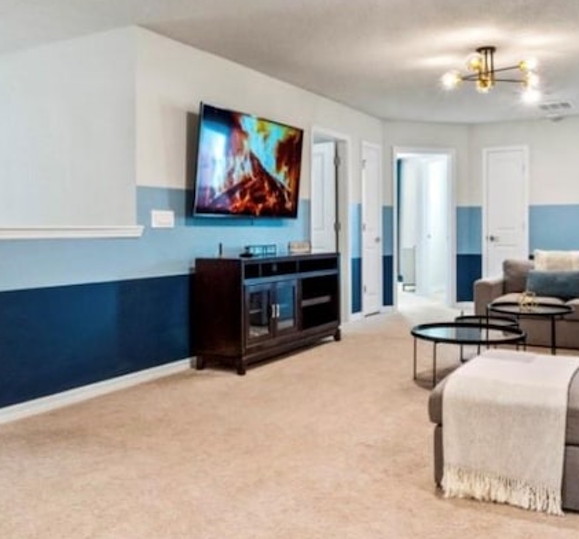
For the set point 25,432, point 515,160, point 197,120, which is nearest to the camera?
point 25,432

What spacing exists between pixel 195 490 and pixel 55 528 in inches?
21.6

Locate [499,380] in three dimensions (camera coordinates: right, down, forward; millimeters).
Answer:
(866, 455, 2527)

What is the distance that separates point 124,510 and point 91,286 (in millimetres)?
2056

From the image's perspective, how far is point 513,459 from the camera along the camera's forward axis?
2369 mm

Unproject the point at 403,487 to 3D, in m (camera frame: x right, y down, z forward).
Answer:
(0.48, 0.91, 2.61)

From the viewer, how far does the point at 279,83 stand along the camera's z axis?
605 centimetres

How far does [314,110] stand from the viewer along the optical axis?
21.8ft

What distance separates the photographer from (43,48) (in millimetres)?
5068

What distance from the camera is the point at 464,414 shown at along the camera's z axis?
246 cm

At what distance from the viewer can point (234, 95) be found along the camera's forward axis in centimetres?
545

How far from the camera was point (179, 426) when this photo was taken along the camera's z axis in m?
3.54

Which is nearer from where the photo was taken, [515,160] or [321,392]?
[321,392]

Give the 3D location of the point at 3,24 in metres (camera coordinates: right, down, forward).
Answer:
(-1.99, -1.72, 4.57)

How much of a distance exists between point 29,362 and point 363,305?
4.59 meters

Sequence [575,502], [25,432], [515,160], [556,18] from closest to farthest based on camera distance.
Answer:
[575,502] → [25,432] → [556,18] → [515,160]

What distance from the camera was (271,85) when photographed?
593 cm

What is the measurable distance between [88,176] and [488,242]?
567 cm

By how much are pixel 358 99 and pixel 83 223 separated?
348 cm

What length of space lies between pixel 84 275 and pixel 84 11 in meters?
1.74

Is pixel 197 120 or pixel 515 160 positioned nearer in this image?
pixel 197 120

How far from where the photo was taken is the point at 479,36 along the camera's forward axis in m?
4.59

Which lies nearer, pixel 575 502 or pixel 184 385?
pixel 575 502
